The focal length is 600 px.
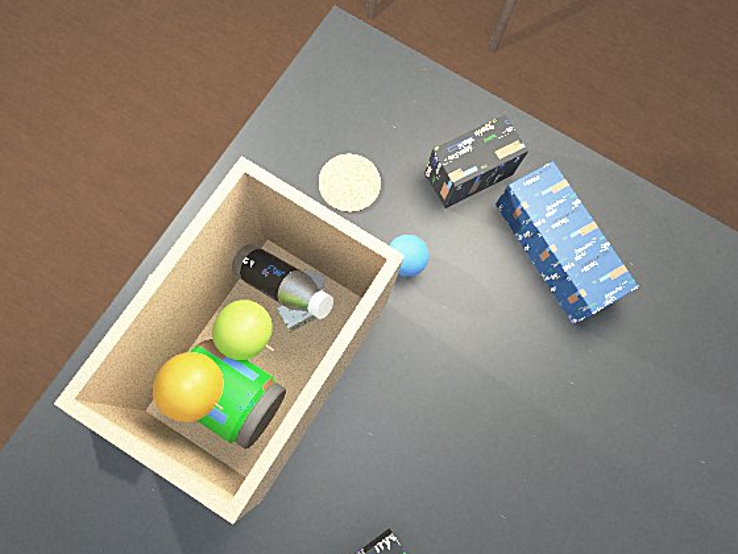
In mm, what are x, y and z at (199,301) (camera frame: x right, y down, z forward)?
(-204, 29, 723)

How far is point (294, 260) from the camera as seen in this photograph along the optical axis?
2.723ft

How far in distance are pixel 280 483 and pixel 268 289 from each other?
9.82 inches

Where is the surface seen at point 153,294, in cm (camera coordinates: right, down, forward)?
(-21.1, 1.7, 59.0)

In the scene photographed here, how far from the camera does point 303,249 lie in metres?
0.772

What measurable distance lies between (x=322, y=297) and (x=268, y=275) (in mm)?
74

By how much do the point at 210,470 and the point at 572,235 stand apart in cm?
53.1

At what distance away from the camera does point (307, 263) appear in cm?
82.3

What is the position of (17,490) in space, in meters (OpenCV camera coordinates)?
(-0.432, 0.262, 0.737)

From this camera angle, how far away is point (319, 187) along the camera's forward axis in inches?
33.82

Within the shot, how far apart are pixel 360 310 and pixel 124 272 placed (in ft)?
3.856

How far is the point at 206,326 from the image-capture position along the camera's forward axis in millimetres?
799

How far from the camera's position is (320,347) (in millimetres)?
800

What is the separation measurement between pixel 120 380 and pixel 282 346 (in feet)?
0.723

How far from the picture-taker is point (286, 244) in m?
0.800

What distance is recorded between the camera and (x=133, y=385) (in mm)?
679

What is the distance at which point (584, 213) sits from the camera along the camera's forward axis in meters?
0.799
